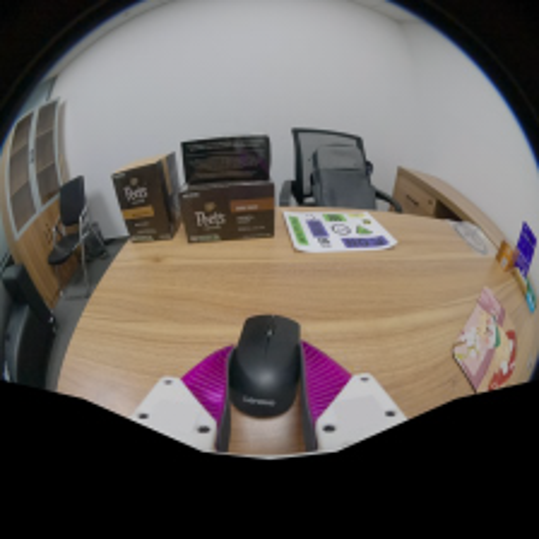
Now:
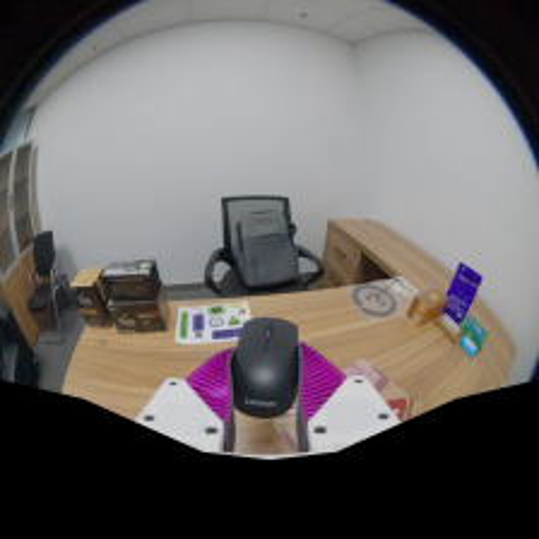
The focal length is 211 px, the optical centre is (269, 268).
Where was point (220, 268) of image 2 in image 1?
hidden
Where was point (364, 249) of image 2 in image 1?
[440, 196]
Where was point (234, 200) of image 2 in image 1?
[306, 132]
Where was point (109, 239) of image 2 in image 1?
hidden
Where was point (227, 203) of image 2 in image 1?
[298, 134]
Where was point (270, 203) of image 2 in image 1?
[343, 140]
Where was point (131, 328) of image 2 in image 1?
[213, 232]
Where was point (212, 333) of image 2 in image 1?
[343, 240]
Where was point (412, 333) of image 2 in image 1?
[503, 275]
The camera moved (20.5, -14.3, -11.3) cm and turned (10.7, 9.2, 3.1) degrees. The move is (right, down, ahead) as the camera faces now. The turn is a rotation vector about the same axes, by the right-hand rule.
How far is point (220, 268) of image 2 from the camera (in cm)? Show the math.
Match in image 1: hidden, so can't triangulate
Estimated depth ≈ 178.3 cm
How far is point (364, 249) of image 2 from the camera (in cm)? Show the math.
Match in image 1: (440, 196)
Lens distortion: too large to triangulate
Estimated depth ≈ 101.6 cm
